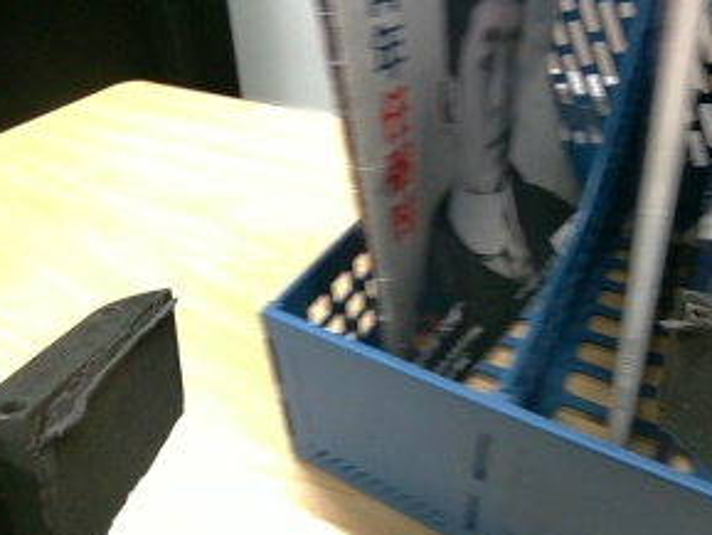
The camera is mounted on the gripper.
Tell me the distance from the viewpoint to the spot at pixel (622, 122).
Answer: 23.0cm
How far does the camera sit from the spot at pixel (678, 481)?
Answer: 12.6cm
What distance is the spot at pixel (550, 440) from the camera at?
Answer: 14.2cm
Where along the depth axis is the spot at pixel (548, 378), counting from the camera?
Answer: 26.0cm
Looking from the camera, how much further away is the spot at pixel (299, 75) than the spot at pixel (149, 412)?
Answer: 170.8cm
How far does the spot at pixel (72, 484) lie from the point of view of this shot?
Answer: 6.3cm
